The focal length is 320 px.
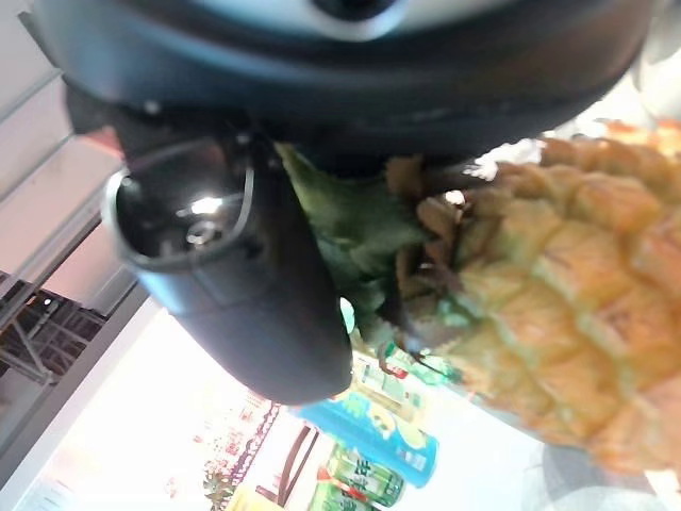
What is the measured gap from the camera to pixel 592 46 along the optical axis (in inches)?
1.76

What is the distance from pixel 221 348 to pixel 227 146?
0.039 metres

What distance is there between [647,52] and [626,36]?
0.446 metres

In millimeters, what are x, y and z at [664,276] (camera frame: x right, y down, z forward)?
(70, 3, 68)

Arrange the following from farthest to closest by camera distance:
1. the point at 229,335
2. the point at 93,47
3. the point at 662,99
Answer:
the point at 662,99 > the point at 229,335 > the point at 93,47

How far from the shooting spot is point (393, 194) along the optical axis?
0.073 m

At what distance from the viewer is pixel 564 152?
88mm

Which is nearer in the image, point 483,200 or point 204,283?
point 204,283

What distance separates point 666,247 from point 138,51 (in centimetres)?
10.5

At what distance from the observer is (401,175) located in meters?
0.072

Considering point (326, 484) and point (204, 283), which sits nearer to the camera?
point (204, 283)

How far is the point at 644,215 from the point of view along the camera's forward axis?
0.241 ft

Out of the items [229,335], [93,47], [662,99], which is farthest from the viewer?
[662,99]

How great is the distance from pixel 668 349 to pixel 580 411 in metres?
0.022

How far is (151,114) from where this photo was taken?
1.99 inches

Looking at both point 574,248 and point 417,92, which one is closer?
point 417,92

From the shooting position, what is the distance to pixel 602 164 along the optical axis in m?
0.084

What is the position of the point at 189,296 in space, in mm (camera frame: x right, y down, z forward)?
(-25, 5, 55)

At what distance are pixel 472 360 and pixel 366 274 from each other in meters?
0.037

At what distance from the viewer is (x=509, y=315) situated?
0.079 metres

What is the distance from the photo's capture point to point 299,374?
78mm

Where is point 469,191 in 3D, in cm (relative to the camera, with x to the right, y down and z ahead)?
(3.4, -1.9, 8.3)
